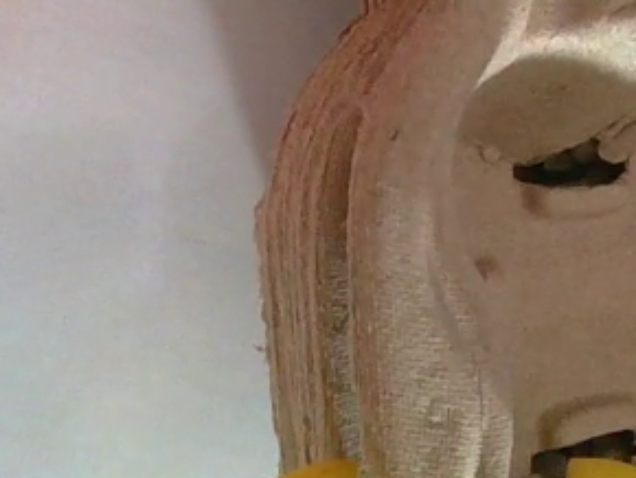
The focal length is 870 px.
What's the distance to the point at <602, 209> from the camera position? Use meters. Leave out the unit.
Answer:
0.135
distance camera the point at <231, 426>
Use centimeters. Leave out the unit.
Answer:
16.2
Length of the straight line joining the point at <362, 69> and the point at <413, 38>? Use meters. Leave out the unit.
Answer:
0.007
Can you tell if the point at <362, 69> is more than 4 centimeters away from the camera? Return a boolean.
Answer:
True
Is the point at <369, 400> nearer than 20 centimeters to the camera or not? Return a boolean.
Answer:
True
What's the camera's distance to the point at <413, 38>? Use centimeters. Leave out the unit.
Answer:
8.6
